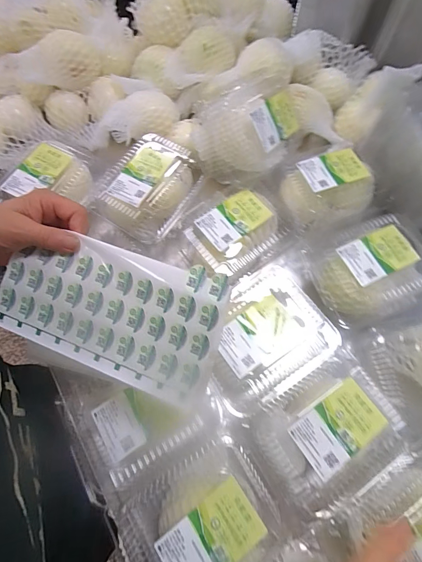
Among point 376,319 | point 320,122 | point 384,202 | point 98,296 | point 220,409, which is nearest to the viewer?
point 98,296

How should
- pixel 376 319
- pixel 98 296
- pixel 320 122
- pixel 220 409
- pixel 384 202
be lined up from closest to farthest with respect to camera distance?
pixel 98 296, pixel 220 409, pixel 376 319, pixel 384 202, pixel 320 122

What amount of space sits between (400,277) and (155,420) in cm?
36.0

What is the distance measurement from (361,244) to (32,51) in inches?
24.11

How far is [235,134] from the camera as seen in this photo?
1.425 feet

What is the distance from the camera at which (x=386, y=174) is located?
51.0 cm

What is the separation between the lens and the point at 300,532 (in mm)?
397

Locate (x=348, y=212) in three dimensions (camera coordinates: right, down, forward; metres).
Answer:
(0.220, -0.111, 0.533)

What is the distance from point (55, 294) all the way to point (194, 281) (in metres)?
0.135

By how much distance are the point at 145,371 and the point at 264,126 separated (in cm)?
35.4

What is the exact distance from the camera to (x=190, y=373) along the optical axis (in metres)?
0.294

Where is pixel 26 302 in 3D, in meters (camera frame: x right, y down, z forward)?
(-0.176, 0.019, 0.316)

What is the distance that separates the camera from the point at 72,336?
311 millimetres

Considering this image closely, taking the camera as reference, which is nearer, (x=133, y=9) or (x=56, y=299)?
(x=56, y=299)

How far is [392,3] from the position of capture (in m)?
0.548

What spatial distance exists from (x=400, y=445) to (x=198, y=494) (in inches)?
9.61

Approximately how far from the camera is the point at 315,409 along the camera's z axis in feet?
1.319

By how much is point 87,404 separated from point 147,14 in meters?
0.659

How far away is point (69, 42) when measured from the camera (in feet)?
1.790

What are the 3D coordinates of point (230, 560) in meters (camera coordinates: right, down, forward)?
(0.019, 0.272, 0.355)

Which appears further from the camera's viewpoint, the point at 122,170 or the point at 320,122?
the point at 320,122

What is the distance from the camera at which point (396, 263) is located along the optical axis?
0.456m

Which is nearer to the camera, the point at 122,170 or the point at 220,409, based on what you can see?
the point at 220,409
